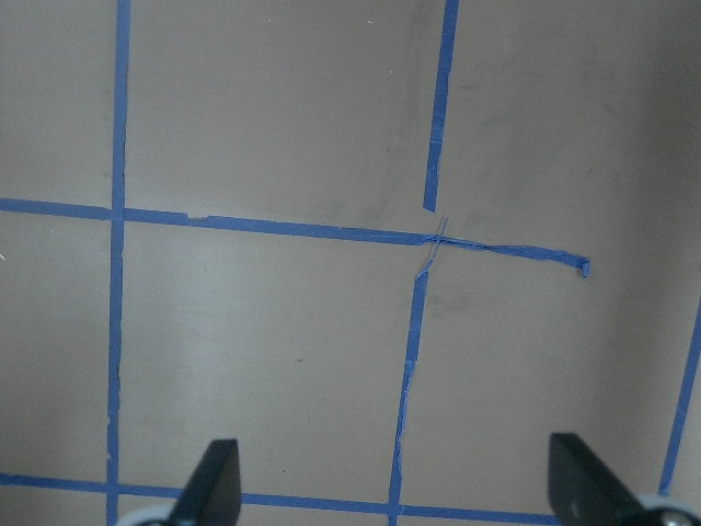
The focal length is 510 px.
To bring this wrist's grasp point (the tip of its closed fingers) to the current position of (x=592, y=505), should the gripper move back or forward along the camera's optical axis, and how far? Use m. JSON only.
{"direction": "back", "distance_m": 0.042}

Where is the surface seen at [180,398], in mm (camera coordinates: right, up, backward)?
(-144, -112, -427)

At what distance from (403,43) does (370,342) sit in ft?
0.77

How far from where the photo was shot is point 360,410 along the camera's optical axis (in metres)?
0.43

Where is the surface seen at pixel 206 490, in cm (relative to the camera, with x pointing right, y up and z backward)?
(-3.3, -5.2, -11.7)

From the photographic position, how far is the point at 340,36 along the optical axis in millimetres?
381

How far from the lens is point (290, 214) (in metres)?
0.40

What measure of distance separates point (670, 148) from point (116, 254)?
44.7cm

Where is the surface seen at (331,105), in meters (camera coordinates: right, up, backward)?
(-0.016, 0.122, -0.389)

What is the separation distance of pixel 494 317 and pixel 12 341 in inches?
15.66

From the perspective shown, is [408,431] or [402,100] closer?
[402,100]

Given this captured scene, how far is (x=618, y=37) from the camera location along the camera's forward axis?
1.258 feet

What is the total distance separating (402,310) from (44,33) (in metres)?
0.35

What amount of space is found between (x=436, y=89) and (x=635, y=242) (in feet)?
0.67

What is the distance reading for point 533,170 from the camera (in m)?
0.40

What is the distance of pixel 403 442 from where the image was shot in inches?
17.20

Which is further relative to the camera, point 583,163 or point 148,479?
point 148,479

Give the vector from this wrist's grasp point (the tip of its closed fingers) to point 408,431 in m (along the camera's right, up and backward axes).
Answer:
(0.036, -0.084, -0.275)

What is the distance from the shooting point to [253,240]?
40.6 cm

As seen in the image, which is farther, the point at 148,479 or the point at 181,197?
the point at 148,479

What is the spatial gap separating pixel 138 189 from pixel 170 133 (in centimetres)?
5.1

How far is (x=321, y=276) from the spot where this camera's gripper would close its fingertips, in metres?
0.26

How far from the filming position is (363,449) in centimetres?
43.7

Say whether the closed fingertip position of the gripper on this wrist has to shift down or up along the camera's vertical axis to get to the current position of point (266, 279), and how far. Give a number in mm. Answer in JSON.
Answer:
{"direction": "up", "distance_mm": 46}

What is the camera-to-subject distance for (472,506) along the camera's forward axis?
1.470ft
